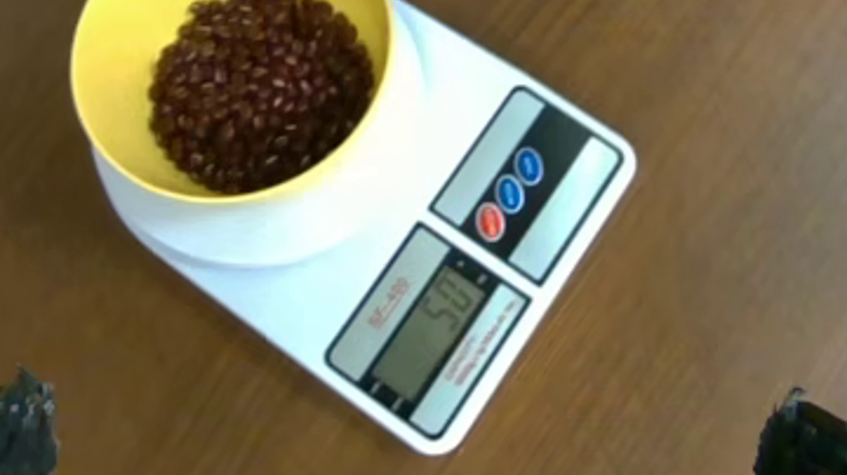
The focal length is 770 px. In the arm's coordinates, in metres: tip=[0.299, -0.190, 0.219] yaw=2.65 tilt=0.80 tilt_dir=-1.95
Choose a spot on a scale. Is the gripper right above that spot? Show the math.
Scale: pixel (464, 76)
Going straight down, the gripper lands at: (476, 433)
Gap right in the image: about -0.003 m
Gap up in the image: about 0.147 m
Image right, in the arm's axes = (cos(yaw), sin(yaw)) = (cos(2.65), sin(2.65)) = (-0.882, 0.472)
Image up, in the arm's axes = (-sin(yaw), cos(yaw)) = (-0.472, -0.882)
Move = gap right * image right + gap up * image up = -0.003 * (-0.882, 0.472) + 0.147 * (-0.472, -0.882) = (-0.067, -0.131) m
Target = tip + move = (0.299, -0.190) + (-0.067, -0.131) = (0.232, -0.321) m
Length of the move = sqrt((-0.067)^2 + (-0.131)^2) = 0.147 m
Lined up (within 0.02 m)? 0.147 >= 0.02, so no
